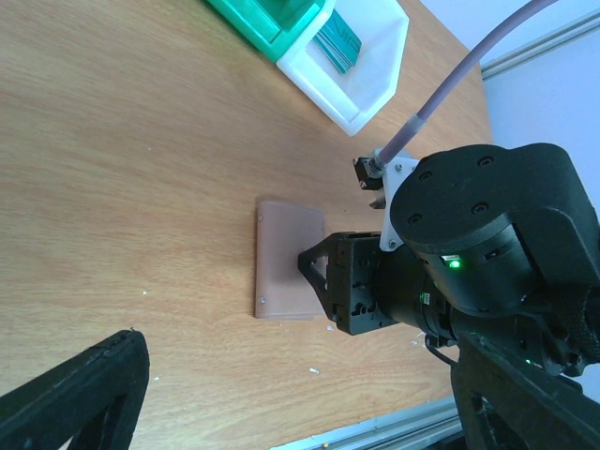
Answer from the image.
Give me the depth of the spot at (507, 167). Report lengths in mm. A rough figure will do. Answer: 143
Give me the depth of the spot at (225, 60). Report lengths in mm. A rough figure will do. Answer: 353
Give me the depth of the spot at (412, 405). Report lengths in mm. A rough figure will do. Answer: 444
